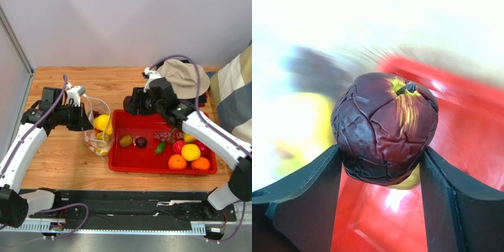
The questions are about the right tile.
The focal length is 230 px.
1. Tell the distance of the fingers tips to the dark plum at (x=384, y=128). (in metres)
approx. 0.04 m
